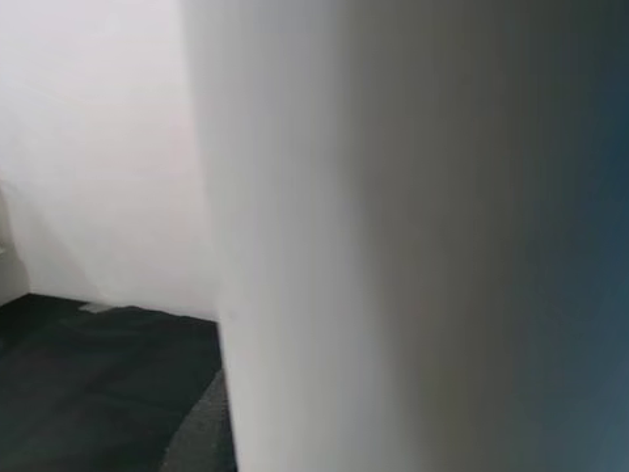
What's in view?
A large, blurry pale surface up close, a white wall, a dark cloth-like surface, a small pale flat piece by the wall and part of a grey textured thing.
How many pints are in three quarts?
There are six pints in three quarts.
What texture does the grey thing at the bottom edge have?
Rough and speckled
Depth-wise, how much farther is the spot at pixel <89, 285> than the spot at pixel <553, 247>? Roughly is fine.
About 80 centimeters.
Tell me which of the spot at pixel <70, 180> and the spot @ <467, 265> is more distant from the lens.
The spot at pixel <70, 180>.
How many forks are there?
There are no forks in view.
